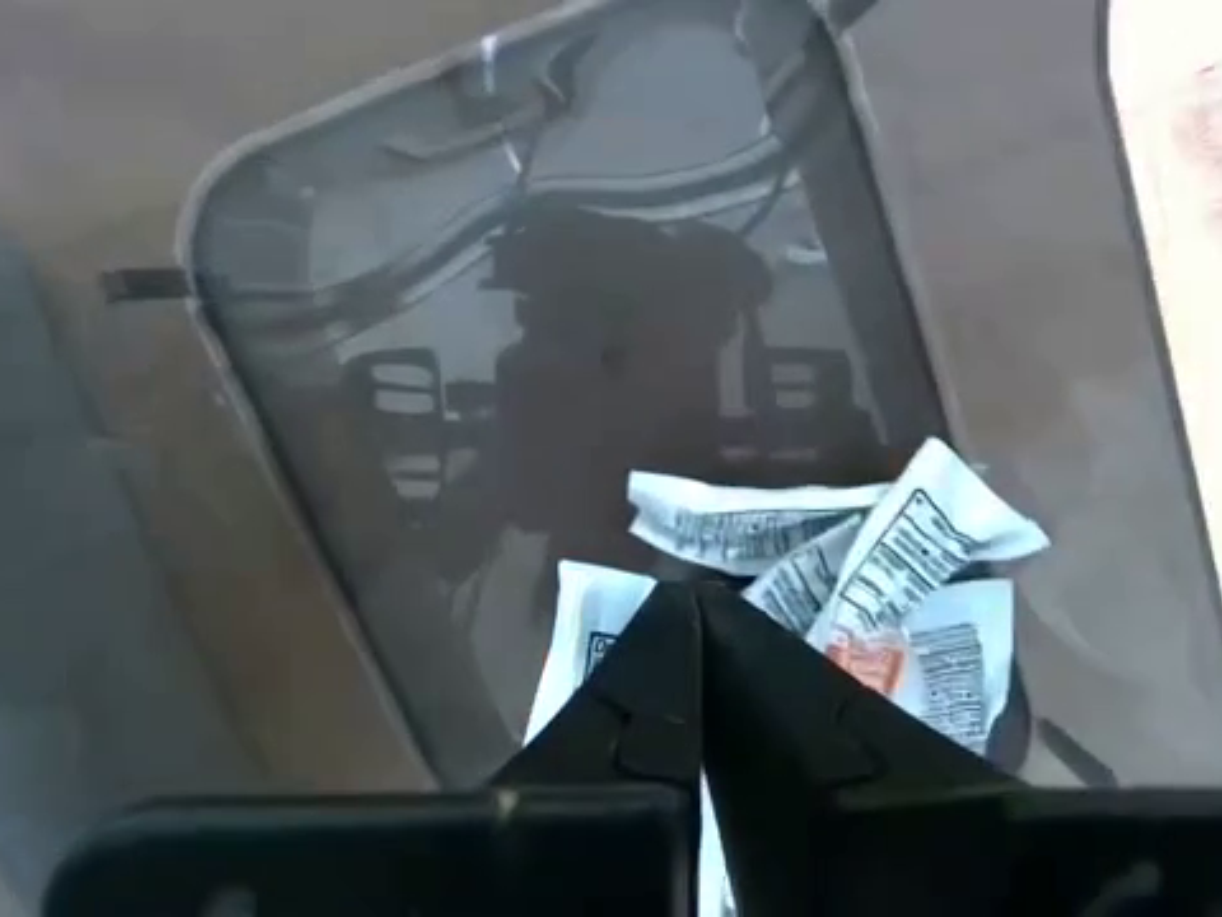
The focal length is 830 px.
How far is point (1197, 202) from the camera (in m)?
0.148
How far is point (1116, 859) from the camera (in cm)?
3.5
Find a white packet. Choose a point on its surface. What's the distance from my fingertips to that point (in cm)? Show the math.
Where the fingertips would meet: at (686, 611), depth ≈ 11.0 cm
White packet: at (724, 526), depth ≈ 14.4 cm
Forward = object depth − fingertip depth = 14.4 − 11.0 = 3.4 cm
Right of the fingertips ≈ 1.0 cm
Down from the fingertips ≈ -0.9 cm
Total distance = √(forward² + right² + down²) = √(3.4² + 1.0² + (-0.9)²) = 3.7 cm
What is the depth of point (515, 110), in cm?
13.9
